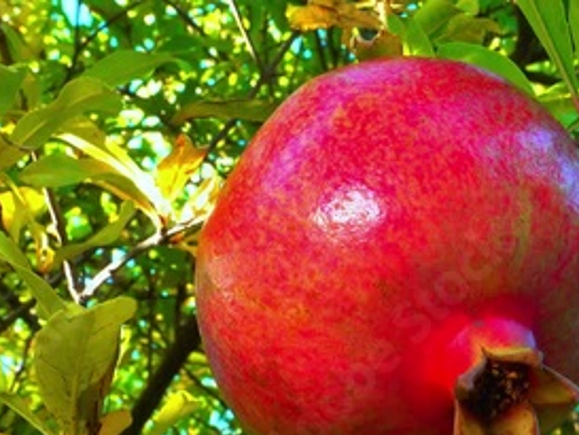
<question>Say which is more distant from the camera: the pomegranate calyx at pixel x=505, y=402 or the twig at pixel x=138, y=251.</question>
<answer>twig</answer>
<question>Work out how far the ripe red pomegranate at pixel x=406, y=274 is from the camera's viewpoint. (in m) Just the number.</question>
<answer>0.390</answer>
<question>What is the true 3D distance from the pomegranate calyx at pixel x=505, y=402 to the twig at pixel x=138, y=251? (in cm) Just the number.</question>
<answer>15.4</answer>
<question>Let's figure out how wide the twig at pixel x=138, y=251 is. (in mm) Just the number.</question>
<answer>2</answer>
